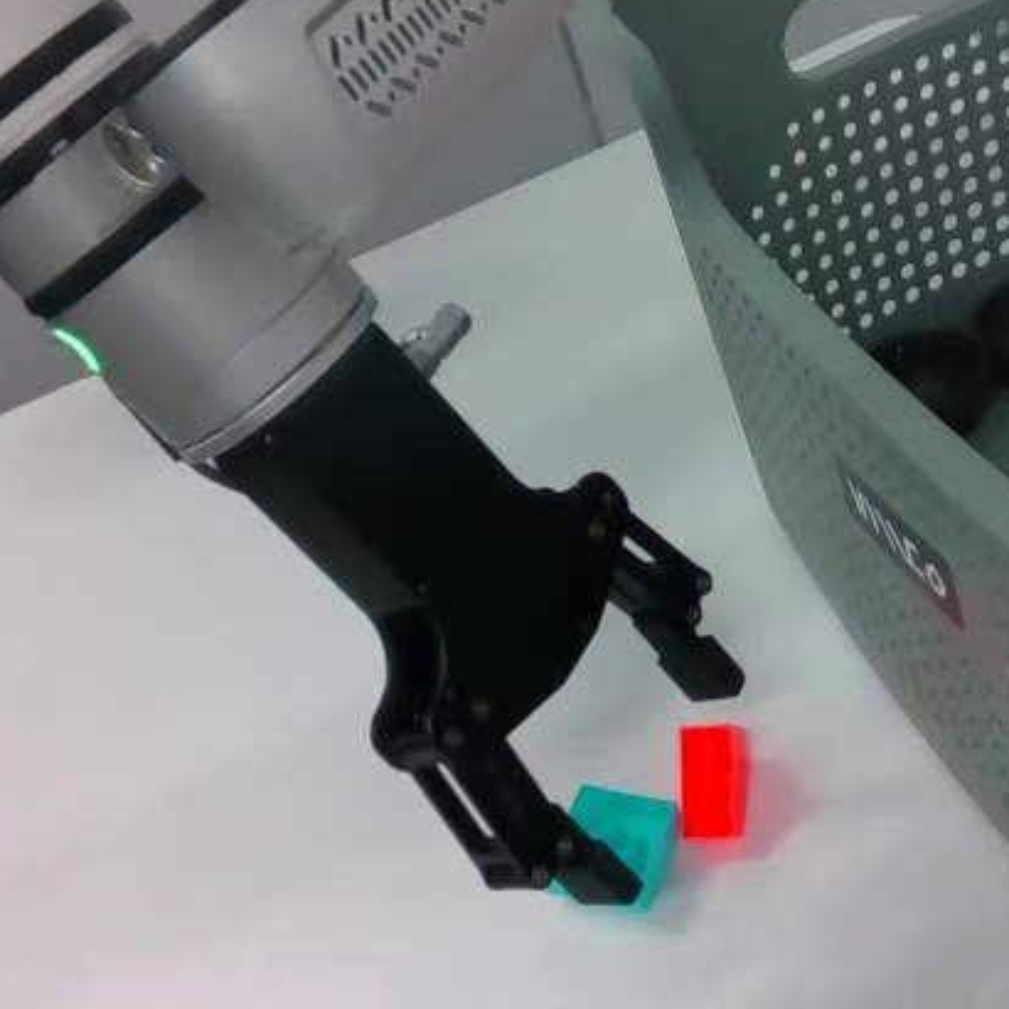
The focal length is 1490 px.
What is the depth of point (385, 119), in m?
0.288
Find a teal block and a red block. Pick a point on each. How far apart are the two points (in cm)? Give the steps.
Teal block: pixel (641, 825), depth ≈ 41.2 cm
Red block: pixel (717, 764), depth ≈ 41.4 cm
Difference in the image plane ≈ 2.7 cm
Depth difference = 41.4 − 41.2 = 0.2 cm
Distance = √(difference in the image plane² + depth difference²) = √(2.7² + 0.2²) = 2.7 cm
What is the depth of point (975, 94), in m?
0.505
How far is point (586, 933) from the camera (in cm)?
40.6
